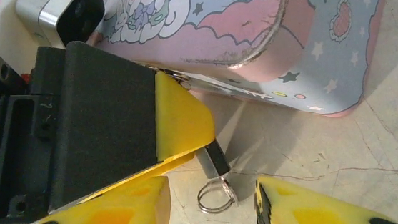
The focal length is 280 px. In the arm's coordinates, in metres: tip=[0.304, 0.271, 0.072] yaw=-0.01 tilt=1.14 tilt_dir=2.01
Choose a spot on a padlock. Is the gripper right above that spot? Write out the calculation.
Padlock: pixel (214, 161)
Spot straight below the gripper: (299, 203)
Gap right in the image ≈ -0.033 m
Gap up in the image ≈ 0.022 m
Image right, in the arm's axes = (cos(yaw), sin(yaw)) = (cos(-0.01), sin(-0.01)) = (1.000, -0.010)
Image up, in the arm's axes = (-sin(yaw), cos(yaw)) = (0.010, 1.000)
Move = gap right * image right + gap up * image up = -0.033 * (1.000, -0.010) + 0.022 * (0.010, 1.000) = (-0.033, 0.022) m
Target = tip + move = (0.304, 0.271) + (-0.033, 0.022) = (0.271, 0.293) m
Length of the move = sqrt((-0.033)^2 + 0.022^2) = 0.040 m
Lined up (within 0.02 m)? 0.040 >= 0.02, so no
